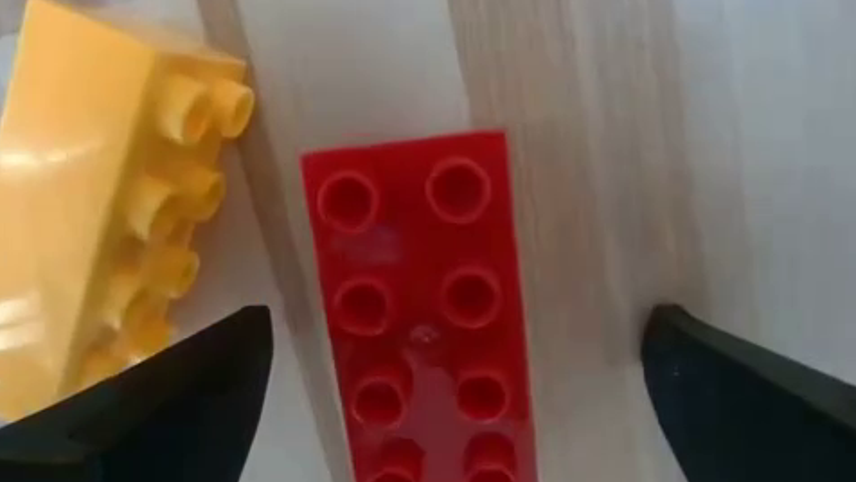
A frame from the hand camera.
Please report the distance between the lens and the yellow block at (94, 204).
7.5 cm

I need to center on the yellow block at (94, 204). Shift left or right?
left

